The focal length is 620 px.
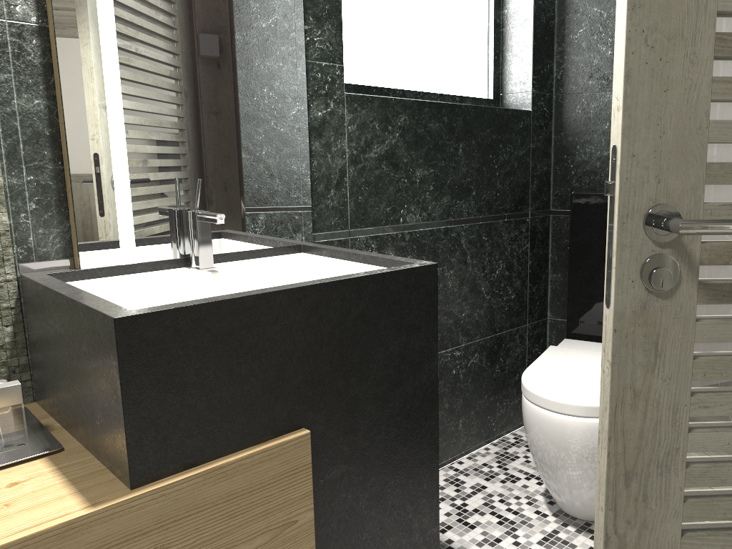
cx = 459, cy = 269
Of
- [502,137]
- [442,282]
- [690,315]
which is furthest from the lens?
[502,137]

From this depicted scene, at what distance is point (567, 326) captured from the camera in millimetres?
2892

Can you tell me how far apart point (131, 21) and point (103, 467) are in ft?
3.52

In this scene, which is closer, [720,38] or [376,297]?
[720,38]

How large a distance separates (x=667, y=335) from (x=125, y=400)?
0.95 metres

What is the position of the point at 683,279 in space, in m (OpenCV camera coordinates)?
(0.37, 0.02, 1.02)

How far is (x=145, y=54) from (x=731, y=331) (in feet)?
4.99

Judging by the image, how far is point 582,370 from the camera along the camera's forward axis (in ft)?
7.73

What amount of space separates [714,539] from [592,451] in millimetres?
945

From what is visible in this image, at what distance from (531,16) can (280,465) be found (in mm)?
2263

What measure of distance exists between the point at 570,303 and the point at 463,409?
68cm

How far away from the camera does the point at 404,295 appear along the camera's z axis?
158 cm

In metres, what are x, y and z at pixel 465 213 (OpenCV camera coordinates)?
(0.03, -0.24, 2.63)

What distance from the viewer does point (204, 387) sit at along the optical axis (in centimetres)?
121

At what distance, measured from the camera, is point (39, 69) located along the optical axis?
147 centimetres

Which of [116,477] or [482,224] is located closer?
[116,477]

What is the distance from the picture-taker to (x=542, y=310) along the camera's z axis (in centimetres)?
314

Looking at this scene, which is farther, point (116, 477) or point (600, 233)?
point (600, 233)

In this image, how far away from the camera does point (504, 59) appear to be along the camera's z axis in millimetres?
2947

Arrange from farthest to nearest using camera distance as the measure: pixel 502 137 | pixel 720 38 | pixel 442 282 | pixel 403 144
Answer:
1. pixel 502 137
2. pixel 442 282
3. pixel 403 144
4. pixel 720 38

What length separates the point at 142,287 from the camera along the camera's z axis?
5.05 feet

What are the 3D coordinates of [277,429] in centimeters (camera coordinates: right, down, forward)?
(-39, 35, 135)

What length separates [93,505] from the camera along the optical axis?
109cm
